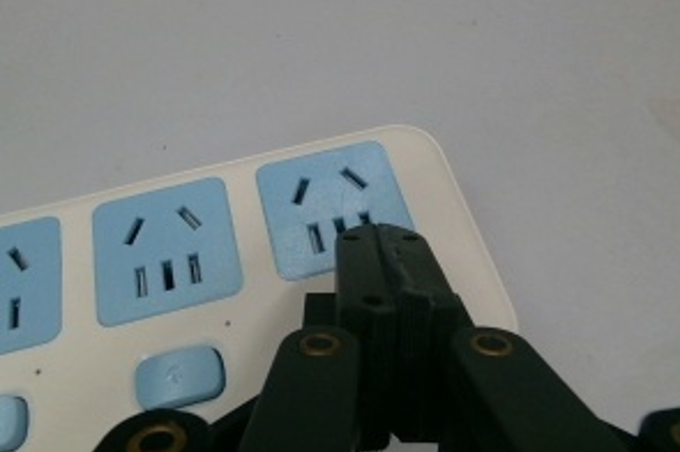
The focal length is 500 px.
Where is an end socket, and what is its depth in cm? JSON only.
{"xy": [335, 206], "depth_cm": 12.4}
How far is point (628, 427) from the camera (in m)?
0.13
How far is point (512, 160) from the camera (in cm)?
16.4
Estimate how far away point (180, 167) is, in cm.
16.8
